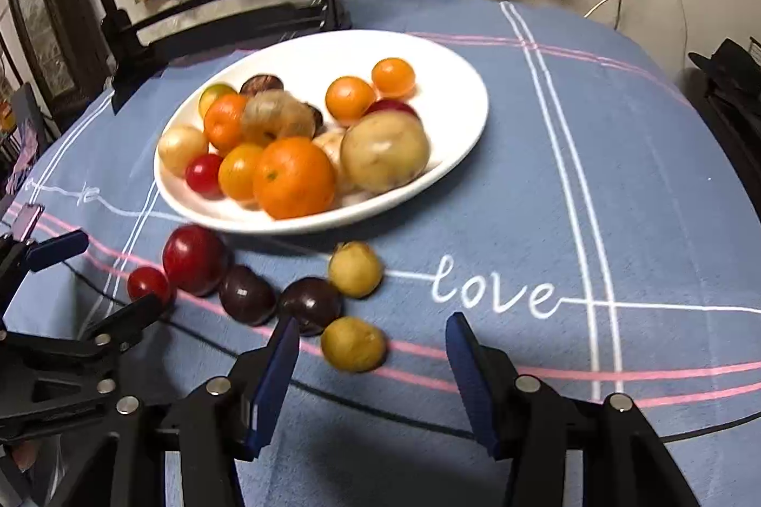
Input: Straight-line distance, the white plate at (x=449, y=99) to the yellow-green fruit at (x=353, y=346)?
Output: 0.189m.
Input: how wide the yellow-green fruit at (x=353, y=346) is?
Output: 0.029m.
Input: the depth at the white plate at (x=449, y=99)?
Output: 0.231m.
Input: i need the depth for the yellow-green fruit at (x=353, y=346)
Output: 0.133m.
